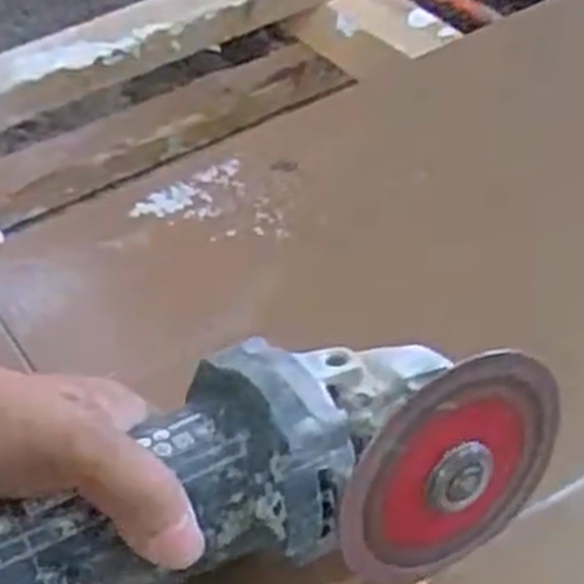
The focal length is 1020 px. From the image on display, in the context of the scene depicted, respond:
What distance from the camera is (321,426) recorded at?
348 mm

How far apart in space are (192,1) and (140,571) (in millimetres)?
512

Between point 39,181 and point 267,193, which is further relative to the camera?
point 39,181

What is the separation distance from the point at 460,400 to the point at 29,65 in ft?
1.563

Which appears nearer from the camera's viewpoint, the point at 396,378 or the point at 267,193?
the point at 396,378

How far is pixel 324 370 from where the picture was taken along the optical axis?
1.196 ft

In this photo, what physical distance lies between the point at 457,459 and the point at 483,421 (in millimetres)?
16

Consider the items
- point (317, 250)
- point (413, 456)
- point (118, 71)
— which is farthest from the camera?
point (118, 71)

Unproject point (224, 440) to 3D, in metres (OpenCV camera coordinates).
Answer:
(-0.023, 0.052, 0.350)

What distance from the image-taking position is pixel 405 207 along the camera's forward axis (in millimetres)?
723

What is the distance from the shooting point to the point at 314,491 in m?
0.348

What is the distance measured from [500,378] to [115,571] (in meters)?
0.145

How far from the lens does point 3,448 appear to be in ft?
1.035

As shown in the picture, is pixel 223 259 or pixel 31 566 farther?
pixel 223 259

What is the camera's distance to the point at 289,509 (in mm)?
347

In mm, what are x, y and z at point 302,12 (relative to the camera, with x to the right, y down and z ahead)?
(7, -205, 771)

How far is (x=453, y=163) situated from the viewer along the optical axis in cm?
71.5

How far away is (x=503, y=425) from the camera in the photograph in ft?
1.186

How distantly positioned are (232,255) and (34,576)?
25.4 centimetres

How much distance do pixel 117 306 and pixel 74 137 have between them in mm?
299

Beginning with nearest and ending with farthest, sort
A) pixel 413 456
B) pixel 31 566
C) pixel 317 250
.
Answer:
1. pixel 31 566
2. pixel 413 456
3. pixel 317 250

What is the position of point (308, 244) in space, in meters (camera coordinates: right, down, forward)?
(0.009, -0.024, 0.536)

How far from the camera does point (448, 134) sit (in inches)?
27.69
